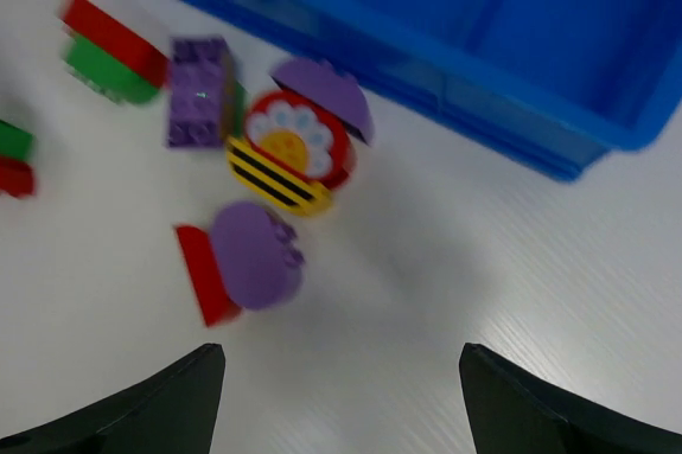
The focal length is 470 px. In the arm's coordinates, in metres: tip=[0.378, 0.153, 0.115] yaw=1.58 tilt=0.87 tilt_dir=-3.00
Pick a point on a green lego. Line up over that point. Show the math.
Green lego: pixel (94, 65)
Where the gripper would land: (376, 326)
Gap right in the picture ≈ -0.169 m
Gap up in the picture ≈ 0.159 m
Picture right, in the arm's axes = (cos(yaw), sin(yaw)) = (cos(1.58), sin(1.58)) = (-0.009, 1.000)
Picture up, in the arm's axes = (-sin(yaw), cos(yaw)) = (-1.000, -0.009)
Move = gap right × picture right + gap up × picture up = -0.169 × (-0.009, 1.000) + 0.159 × (-1.000, -0.009) = (-0.157, -0.170) m
Goal = tip + move = (0.378, 0.153) + (-0.157, -0.170) = (0.221, -0.017) m
Distance to move = √((-0.157)² + (-0.170)²) = 0.231 m
Lined up already (within 0.02 m)? 0.231 ≥ 0.02, so no
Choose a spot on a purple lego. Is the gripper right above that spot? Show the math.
Purple lego: pixel (260, 263)
Where the gripper would land: (376, 326)
Gap right in the picture ≈ -0.063 m
Gap up in the picture ≈ 0.038 m
Picture right, in the arm's axes = (cos(yaw), sin(yaw)) = (cos(1.58), sin(1.58)) = (-0.009, 1.000)
Picture up, in the arm's axes = (-sin(yaw), cos(yaw)) = (-1.000, -0.009)
Move = gap right × picture right + gap up × picture up = -0.063 × (-0.009, 1.000) + 0.038 × (-1.000, -0.009) = (-0.037, -0.063) m
Goal = tip + move = (0.378, 0.153) + (-0.037, -0.063) = (0.341, 0.090) m
Distance to move = √((-0.037)² + (-0.063)²) = 0.073 m
Lined up (within 0.02 m)? 0.073 ≥ 0.02, so no
